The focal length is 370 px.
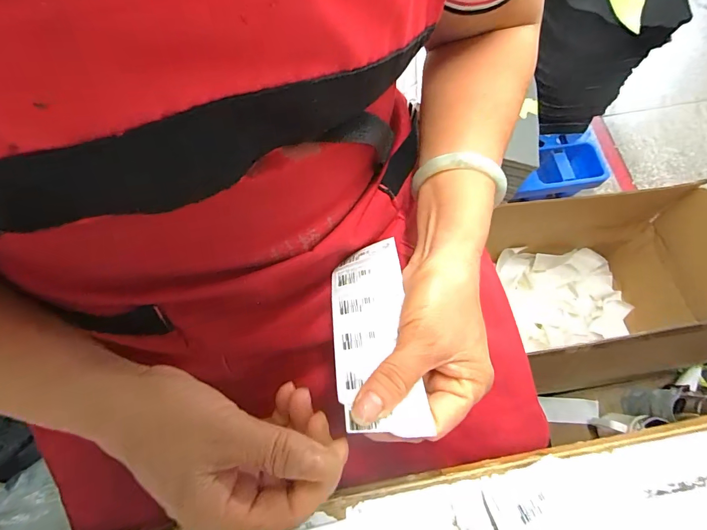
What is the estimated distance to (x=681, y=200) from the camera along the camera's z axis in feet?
2.648

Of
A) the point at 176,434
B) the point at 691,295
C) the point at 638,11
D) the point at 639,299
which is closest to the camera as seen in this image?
the point at 176,434

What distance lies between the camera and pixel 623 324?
3.327ft

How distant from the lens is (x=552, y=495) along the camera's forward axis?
0.819 feet

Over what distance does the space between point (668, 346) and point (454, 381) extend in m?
0.930

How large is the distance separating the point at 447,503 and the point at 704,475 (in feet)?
0.622

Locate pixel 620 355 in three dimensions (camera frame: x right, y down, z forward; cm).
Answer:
(68.8, 23.2, 95.5)

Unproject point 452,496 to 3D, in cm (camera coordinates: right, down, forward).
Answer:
(7.0, 16.5, 26.4)

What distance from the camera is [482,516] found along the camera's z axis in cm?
25.9

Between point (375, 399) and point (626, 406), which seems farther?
point (626, 406)

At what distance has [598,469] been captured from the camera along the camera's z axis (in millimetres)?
266

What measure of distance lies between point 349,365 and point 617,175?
137.2 centimetres

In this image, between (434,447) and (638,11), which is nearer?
(434,447)

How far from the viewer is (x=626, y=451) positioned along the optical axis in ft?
0.900

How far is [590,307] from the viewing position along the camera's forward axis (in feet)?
3.314

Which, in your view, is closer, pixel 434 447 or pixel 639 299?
pixel 434 447

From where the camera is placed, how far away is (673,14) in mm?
759

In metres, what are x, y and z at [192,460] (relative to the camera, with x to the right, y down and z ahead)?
(-0.078, 0.095, 0.179)

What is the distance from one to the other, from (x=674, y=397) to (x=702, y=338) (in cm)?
17.8

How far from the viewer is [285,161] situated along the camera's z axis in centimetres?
21.7

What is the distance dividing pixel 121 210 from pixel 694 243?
1051 millimetres

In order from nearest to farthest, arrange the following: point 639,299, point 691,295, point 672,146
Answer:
point 691,295 < point 639,299 < point 672,146

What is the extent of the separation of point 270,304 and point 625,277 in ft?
3.562
